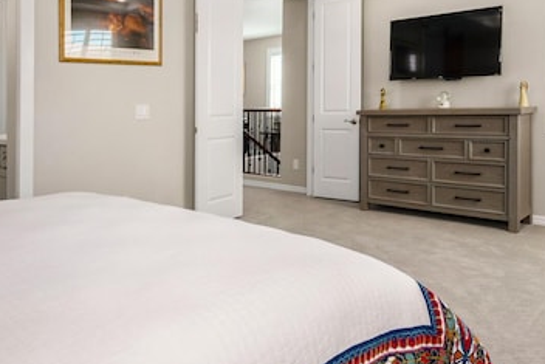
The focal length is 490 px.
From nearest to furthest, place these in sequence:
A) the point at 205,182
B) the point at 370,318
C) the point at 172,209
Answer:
the point at 370,318
the point at 172,209
the point at 205,182

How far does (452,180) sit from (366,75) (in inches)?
67.0

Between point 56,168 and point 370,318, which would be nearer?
point 370,318

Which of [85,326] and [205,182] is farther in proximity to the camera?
[205,182]

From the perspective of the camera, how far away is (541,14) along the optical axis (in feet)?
13.4

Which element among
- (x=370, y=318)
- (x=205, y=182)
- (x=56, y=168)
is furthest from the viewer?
(x=205, y=182)

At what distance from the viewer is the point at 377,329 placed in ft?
3.59

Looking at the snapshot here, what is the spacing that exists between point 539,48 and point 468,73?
63 cm

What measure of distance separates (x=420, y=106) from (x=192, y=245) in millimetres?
4122

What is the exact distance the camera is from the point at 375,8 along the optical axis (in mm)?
5211

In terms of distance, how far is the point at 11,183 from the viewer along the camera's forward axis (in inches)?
141

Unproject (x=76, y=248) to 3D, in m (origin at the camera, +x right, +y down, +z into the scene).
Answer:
(-0.51, 0.17, 1.34)

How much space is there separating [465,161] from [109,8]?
3193 mm

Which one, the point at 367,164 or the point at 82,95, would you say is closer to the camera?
the point at 82,95

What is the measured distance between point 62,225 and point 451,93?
4.07m

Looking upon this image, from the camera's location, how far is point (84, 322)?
2.88 ft

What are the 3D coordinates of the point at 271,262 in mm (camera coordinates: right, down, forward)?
(0, 181, 1175)

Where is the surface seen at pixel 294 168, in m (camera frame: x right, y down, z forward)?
(0.29, -0.19, 6.29)

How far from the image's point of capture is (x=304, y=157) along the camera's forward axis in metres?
6.17

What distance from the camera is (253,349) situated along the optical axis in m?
0.88

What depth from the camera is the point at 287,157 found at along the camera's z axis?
251 inches

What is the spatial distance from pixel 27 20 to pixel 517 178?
12.6 ft

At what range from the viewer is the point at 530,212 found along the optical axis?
14.0ft
